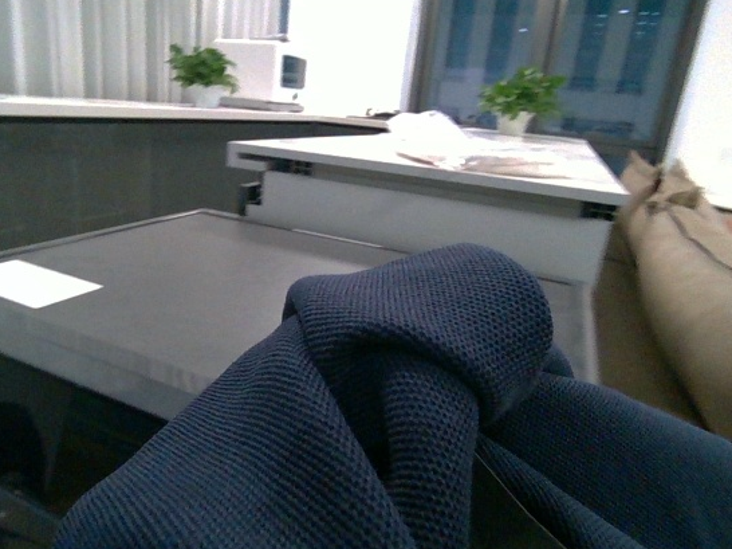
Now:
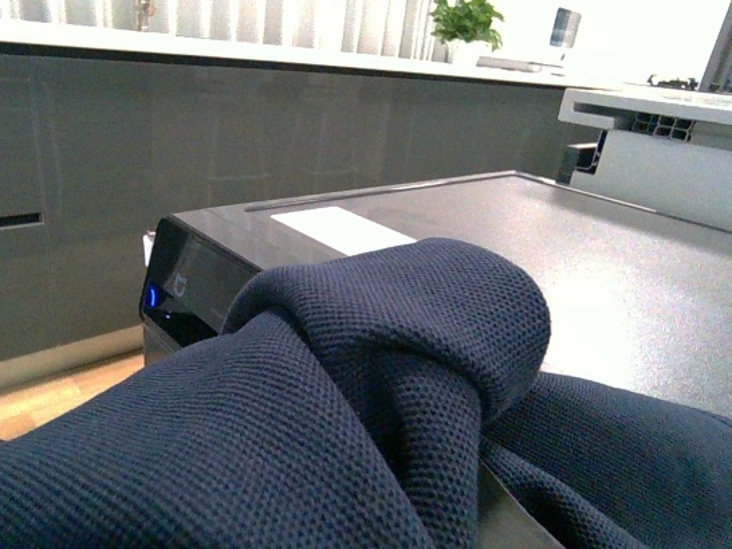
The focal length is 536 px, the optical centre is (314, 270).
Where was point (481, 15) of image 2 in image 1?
[215, 63]
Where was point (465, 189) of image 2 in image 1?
[150, 230]
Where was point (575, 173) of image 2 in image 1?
[248, 206]
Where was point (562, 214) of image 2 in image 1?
[222, 241]
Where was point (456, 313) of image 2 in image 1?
on the gripper
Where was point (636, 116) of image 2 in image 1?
[278, 160]
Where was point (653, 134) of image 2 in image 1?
[292, 173]
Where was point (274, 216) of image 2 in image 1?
out of view
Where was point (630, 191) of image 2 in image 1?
[286, 216]
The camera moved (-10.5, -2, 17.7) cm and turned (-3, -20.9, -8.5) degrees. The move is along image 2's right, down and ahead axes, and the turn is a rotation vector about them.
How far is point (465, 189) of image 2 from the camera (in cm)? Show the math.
Match in image 1: (150, 230)
Lens distortion: small
Corrected for the turn = (150, 230) rotated by (3, 20.9, 8.5) degrees = (359, 195)
Parallax in x = 359 - 465 = -106 px
Pixels from centre = 359 - 314 = 45 px
Depth = (focal length * move right - pixels from centre * move ahead) / parallax = (536 * (-10.5) - 45 * 17.7) / (-106) = (-5628 - 796.5) / (-106) = -6424.5 / (-106) = 60.6 cm
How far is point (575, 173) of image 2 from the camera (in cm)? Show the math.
Match in image 1: (248, 206)
Lens distortion: small
Corrected for the turn = (248, 206) rotated by (3, 20.9, 8.5) degrees = (459, 181)
Parallax in x = 459 - 575 = -116 px
Pixels from centre = 459 - 314 = 145 px
Depth = (focal length * move right - pixels from centre * move ahead) / parallax = (536 * (-10.5) - 145 * 17.7) / (-116) = (-5628 - 2566.5) / (-116) = -8194.5 / (-116) = 70.6 cm
